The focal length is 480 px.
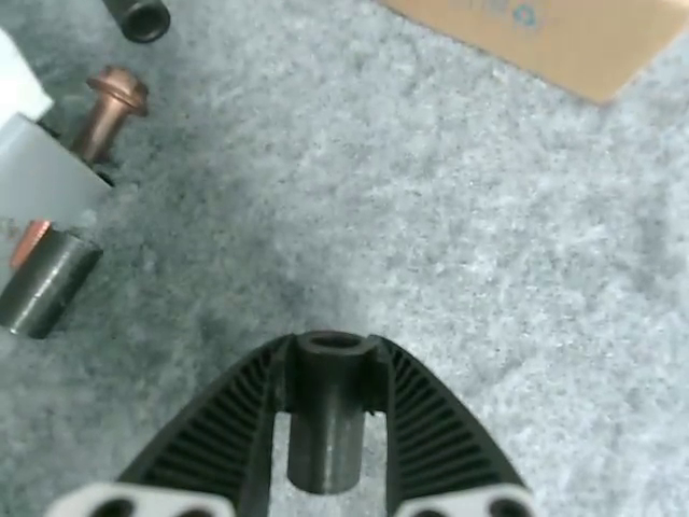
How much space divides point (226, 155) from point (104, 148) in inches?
1.59

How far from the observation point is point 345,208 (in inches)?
6.43

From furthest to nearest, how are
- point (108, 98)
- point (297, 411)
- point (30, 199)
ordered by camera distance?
point (108, 98)
point (30, 199)
point (297, 411)

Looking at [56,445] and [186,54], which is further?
[186,54]

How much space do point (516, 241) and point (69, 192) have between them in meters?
0.14

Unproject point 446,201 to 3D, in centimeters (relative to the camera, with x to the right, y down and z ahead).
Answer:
(3.0, -1.9, 16.4)

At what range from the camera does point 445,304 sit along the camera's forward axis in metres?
0.16

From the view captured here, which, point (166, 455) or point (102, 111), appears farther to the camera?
point (102, 111)

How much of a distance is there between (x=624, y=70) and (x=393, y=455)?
5.35 inches

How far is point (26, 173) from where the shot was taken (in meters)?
0.13

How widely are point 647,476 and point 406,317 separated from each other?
0.09 metres

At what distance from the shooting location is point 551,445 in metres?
0.15

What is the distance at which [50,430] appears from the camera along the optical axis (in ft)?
0.50

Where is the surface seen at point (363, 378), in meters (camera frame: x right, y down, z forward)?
(0.001, 0.028, 0.112)

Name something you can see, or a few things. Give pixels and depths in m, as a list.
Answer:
- dark sleeve [328,431]: 0.109 m

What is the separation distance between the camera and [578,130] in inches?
6.64

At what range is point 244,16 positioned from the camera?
17.8cm

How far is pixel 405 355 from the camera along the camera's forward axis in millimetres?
114
